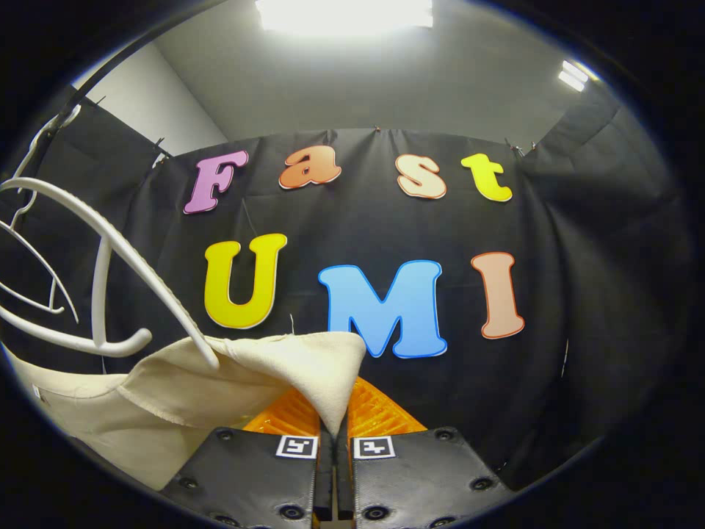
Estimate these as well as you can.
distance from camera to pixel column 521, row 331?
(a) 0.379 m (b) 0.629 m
b
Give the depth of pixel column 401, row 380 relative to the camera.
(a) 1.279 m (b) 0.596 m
b
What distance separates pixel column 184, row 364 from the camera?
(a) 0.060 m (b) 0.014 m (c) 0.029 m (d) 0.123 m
d
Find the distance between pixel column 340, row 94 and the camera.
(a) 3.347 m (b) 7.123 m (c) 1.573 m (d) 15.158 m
c
